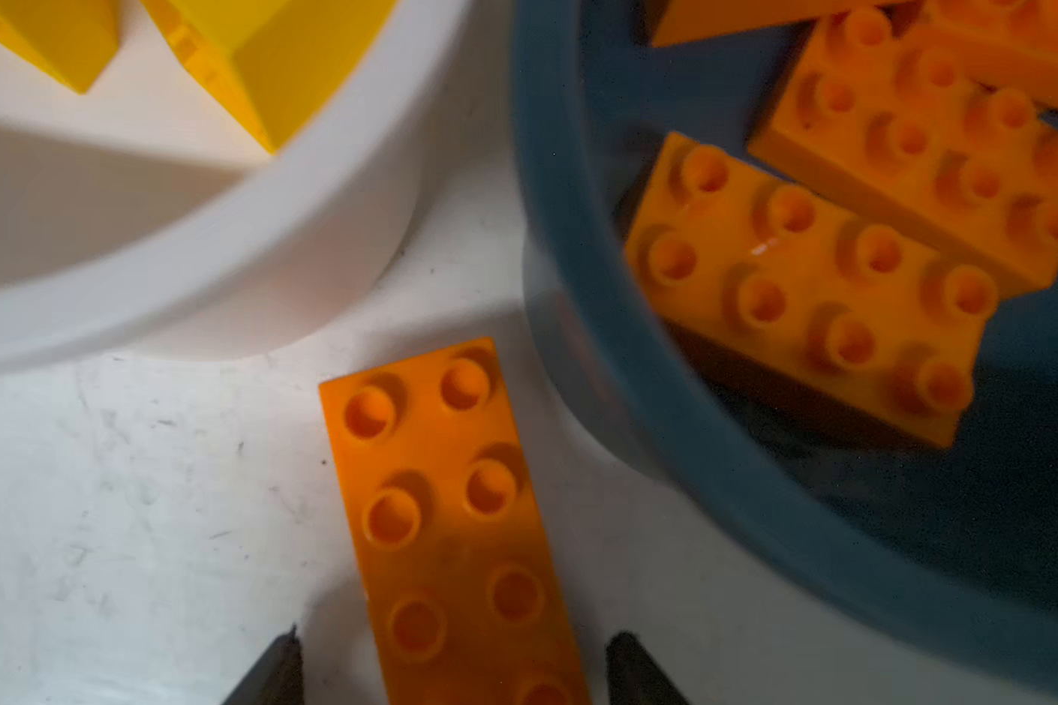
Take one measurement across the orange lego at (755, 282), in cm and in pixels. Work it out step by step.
Actual size ~ 6.0 cm
Edge pixels: (632, 226), (971, 381)
Apparent size = sqrt((971 - 632)**2 + (381 - 226)**2) = 373 px
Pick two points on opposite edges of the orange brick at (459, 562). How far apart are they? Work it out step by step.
Actual size ~ 3.0 cm
Edge pixels: (365, 588), (545, 540)
Apparent size = sqrt((545 - 365)**2 + (588 - 540)**2) = 186 px
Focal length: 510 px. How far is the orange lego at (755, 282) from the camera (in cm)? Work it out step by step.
Depth = focal length * actual size / apparent size = 510 * 6.0 / 373 = 8.2 cm
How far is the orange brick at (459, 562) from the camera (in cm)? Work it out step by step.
Depth = focal length * actual size / apparent size = 510 * 3.0 / 186 = 8.2 cm
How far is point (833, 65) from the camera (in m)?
0.105
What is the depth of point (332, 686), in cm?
9.7
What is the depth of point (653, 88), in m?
0.112
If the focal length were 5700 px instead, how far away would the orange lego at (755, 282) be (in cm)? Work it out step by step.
Depth = focal length * actual size / apparent size = 5700 * 6.0 / 373 = 91.7 cm
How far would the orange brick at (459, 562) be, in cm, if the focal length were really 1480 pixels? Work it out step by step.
Depth = focal length * actual size / apparent size = 1480 * 3.0 / 186 = 23.9 cm
